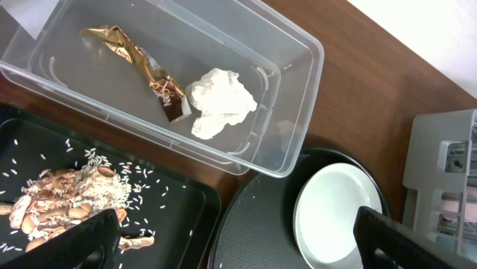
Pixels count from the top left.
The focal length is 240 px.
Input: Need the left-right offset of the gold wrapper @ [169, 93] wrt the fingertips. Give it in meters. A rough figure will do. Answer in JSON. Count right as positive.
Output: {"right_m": -0.09}
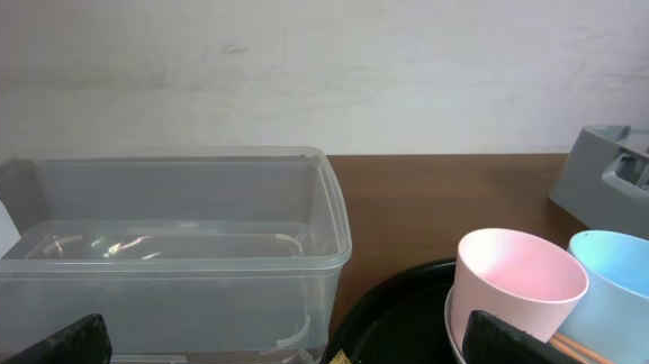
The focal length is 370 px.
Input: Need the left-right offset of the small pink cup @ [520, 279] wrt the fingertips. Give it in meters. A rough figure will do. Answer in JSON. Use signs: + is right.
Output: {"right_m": 0.17}
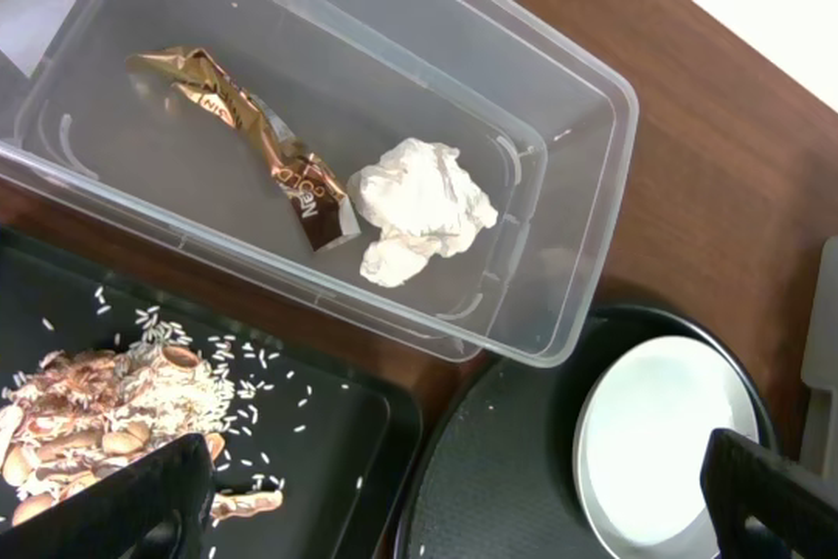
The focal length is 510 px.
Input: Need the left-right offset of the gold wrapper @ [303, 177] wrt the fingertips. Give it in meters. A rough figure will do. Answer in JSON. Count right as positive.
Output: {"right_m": -0.09}
